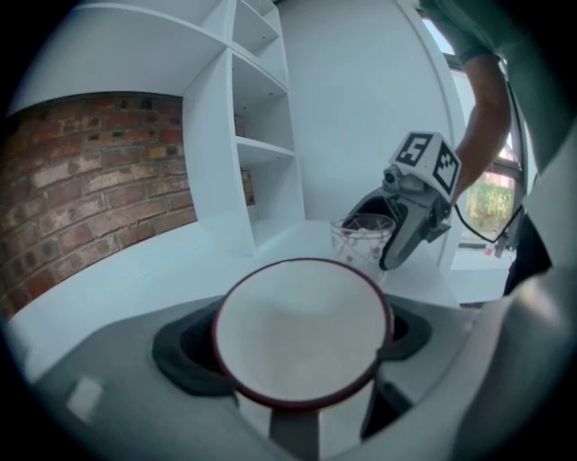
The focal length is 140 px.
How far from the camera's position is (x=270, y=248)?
33.7cm

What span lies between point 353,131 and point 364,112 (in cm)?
13.0

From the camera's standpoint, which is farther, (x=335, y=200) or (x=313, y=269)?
(x=335, y=200)

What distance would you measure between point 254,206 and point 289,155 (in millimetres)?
281

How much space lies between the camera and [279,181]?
508 mm

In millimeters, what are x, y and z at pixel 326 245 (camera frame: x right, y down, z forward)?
(80, 39, 325)

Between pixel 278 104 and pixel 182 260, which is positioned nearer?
pixel 182 260

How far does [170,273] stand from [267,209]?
41.7cm

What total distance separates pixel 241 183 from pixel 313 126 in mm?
693

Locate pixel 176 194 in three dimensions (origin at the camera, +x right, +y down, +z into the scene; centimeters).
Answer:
(-40.1, -11.8, 37.4)

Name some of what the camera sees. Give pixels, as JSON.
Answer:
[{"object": "glass cup", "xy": [361, 239]}]

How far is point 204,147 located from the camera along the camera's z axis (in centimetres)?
25.2

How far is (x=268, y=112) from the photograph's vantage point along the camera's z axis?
0.42 meters

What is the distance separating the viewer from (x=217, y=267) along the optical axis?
0.28 meters

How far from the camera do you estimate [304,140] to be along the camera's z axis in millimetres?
725

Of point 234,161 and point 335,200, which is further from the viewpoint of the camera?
point 335,200

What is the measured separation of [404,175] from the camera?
0.522 feet

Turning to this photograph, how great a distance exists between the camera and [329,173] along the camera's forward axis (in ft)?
2.41
